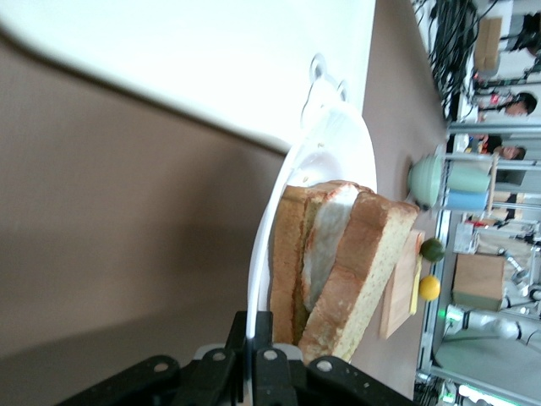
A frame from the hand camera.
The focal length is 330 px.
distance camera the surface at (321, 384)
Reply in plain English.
About 4.0 inches from the camera.

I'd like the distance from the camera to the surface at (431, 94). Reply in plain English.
Looks like 35.8 inches.

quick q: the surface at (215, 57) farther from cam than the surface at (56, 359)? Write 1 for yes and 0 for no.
1

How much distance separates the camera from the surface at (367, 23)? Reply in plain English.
I'd estimate 16.6 inches.

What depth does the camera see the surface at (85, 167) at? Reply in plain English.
5.9 inches, roughly.

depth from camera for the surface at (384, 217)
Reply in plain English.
5.8 inches or so.

